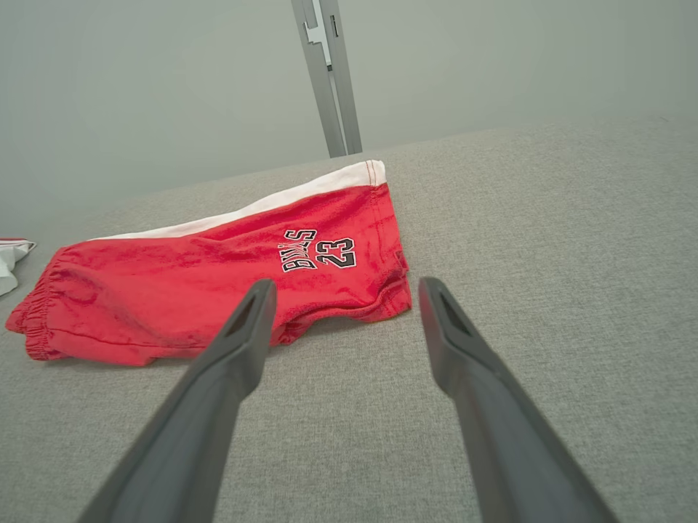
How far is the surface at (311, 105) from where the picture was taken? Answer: Around 73.7 cm.
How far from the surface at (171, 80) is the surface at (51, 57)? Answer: ~24.6 cm
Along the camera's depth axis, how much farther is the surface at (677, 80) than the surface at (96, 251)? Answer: My estimate is 39.9 cm.
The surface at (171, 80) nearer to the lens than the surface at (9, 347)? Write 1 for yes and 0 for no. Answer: 0
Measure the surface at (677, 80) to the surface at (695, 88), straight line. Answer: It's about 4.6 cm.
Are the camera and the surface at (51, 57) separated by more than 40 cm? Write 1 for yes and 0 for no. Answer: 1
